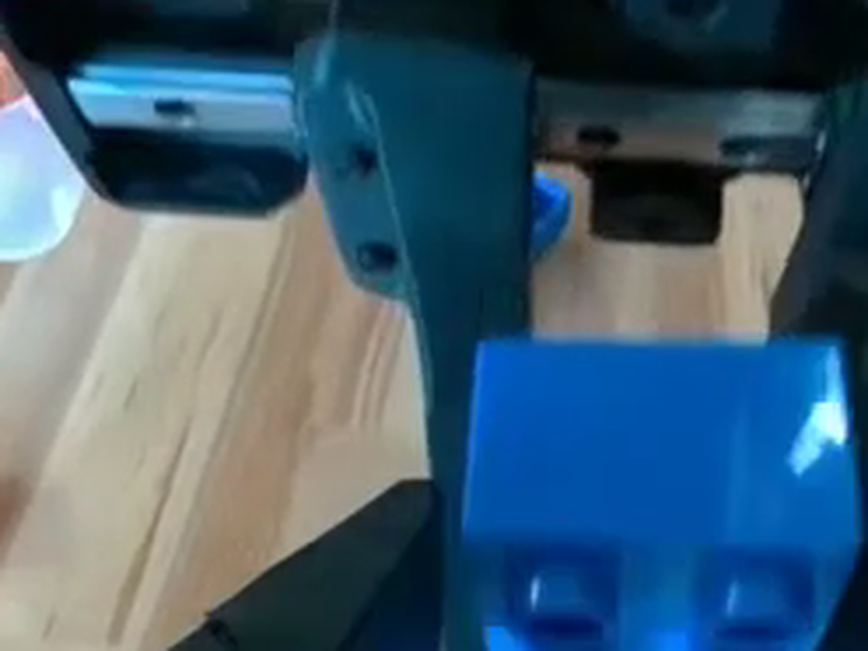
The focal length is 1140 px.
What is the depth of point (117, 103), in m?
0.162
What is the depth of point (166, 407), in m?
0.429
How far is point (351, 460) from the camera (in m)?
0.423
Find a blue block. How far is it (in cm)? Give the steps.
Location: (649, 526)
Endpoints: (474, 561), (855, 561)
Apparent span = 855 - 474 = 381 px
True span: about 3.0 cm
Distance = focal length * true span / apparent span = 1140 * 3.0 / 381 = 9.0 cm
